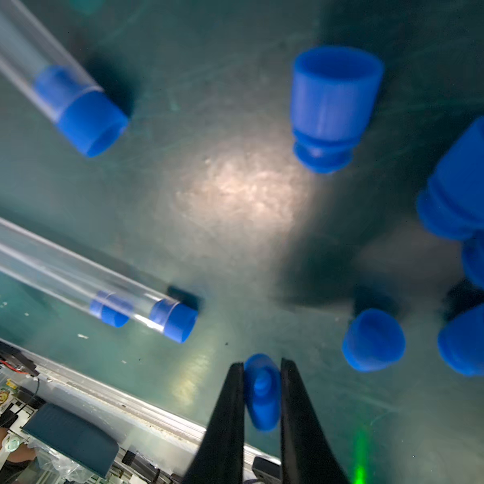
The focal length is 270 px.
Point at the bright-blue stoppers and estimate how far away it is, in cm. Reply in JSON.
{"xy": [334, 105], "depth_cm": 4.8}
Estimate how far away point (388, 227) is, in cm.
7.5
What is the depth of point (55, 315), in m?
0.243
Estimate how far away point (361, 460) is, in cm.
18.5
